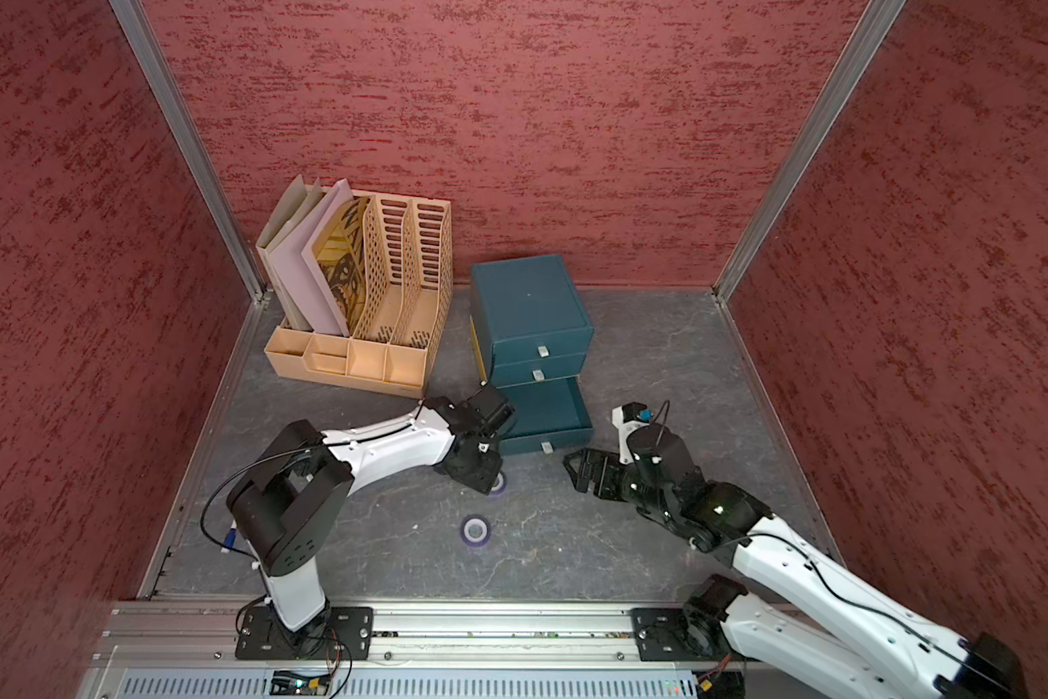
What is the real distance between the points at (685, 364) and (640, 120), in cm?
52.8
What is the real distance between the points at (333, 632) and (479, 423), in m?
0.399
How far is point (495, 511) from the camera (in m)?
0.883
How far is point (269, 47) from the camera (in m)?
0.835
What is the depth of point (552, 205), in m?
1.082
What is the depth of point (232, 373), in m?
1.124
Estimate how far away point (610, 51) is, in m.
0.832
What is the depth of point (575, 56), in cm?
83.8
